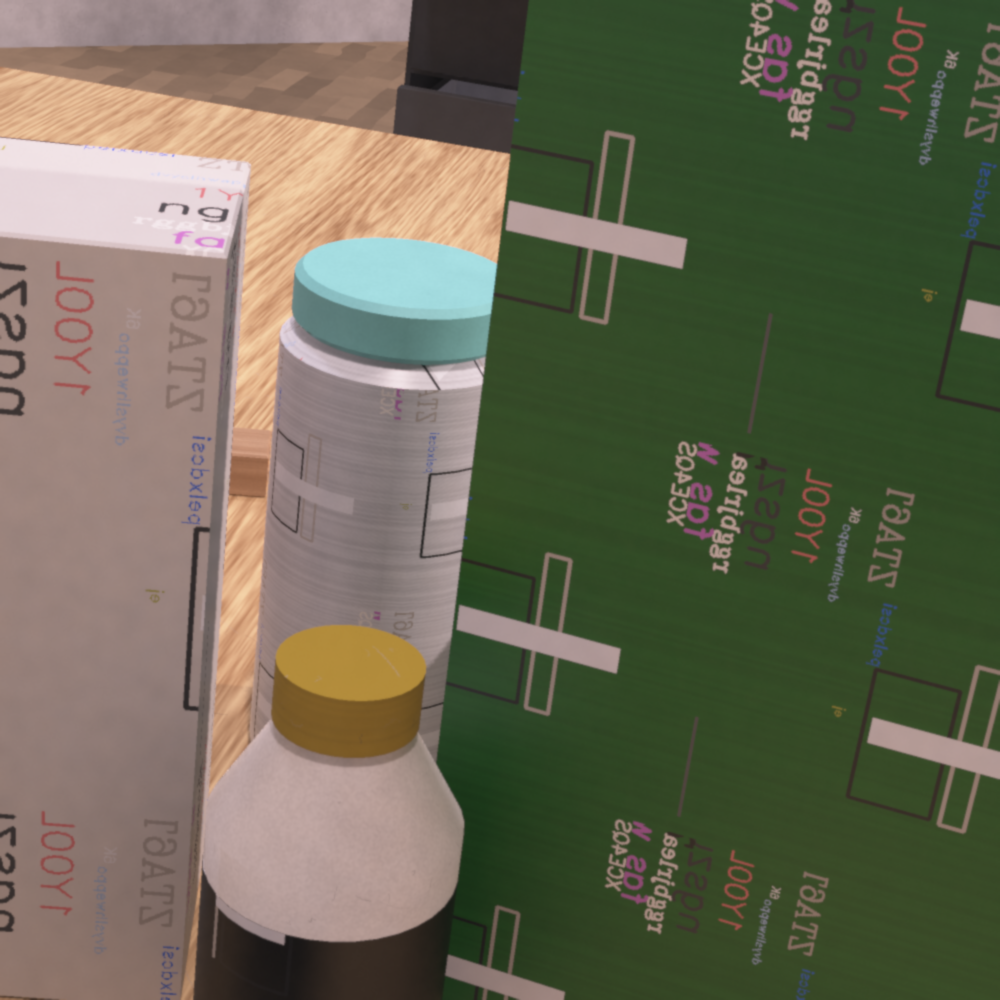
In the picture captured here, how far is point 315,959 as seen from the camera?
0.402 m

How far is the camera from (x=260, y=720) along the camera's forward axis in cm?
57.3

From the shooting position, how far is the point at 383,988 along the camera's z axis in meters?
0.410

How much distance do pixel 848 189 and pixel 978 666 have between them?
9.8 cm

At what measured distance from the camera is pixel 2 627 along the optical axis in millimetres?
438

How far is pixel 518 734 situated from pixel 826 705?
0.068m

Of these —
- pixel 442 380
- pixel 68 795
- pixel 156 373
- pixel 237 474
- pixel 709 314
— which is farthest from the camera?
pixel 237 474

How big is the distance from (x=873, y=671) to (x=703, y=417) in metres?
0.062

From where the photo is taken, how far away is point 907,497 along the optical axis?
39.0 centimetres

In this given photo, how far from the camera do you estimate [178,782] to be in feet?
1.499

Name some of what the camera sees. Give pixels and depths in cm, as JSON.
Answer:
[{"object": "bottle", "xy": [332, 835], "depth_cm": 39.7}]

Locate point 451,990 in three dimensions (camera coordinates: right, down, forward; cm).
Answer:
(-1.1, 11.4, 47.1)

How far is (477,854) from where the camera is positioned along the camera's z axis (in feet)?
1.492

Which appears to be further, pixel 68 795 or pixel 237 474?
pixel 237 474

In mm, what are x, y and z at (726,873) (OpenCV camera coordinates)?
(48, 80, 435)

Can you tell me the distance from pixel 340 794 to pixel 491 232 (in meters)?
0.697

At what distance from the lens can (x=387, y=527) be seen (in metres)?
0.528

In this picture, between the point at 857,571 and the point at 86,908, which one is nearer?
the point at 857,571
